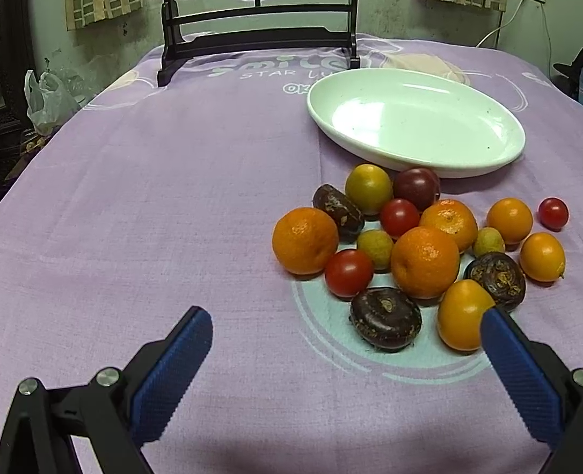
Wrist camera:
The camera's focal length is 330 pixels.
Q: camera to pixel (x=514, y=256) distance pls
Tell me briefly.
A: The distance from the camera to pixel (x=514, y=256) is 214 millimetres.
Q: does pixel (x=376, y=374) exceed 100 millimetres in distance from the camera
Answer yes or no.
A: Yes.
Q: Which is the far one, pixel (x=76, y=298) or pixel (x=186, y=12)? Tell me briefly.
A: Between pixel (x=76, y=298) and pixel (x=186, y=12), the greater distance from the camera belongs to pixel (x=186, y=12).
